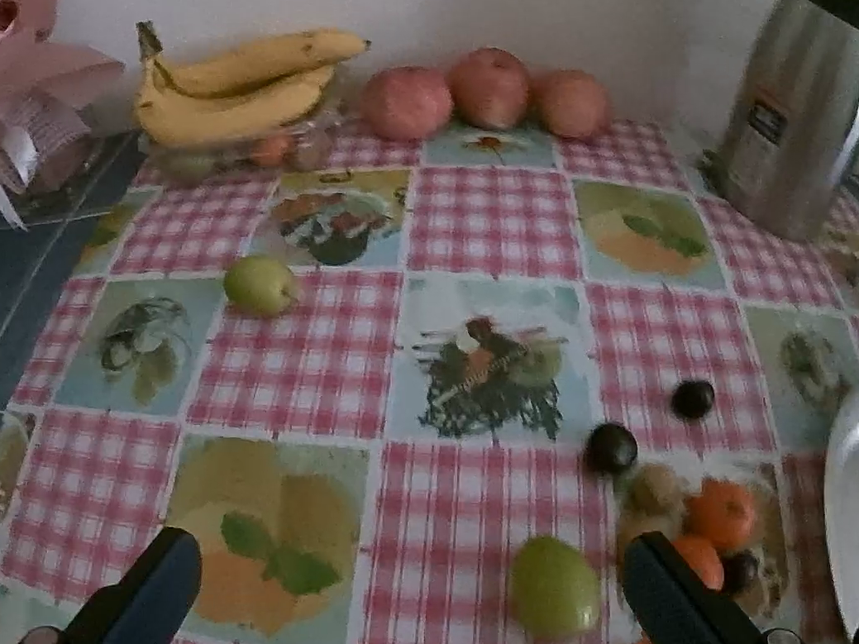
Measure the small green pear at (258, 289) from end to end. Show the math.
Physical size ≈ 3.9 cm
Opposite edges: (240, 308), (283, 264)
Size in pixels = √((283 - 240)² + (308 - 264)²) = 62 px
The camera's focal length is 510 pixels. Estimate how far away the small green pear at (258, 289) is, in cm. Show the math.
Depth = focal length · physical size / size in pixels = 510 · 3.9 / 62 = 32.1 cm
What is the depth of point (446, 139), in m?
0.426
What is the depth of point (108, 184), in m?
0.437
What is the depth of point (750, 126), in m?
0.313
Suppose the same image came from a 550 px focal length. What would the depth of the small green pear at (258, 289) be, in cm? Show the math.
Depth = focal length · physical size / size in pixels = 550 · 3.9 / 62 = 34.6 cm
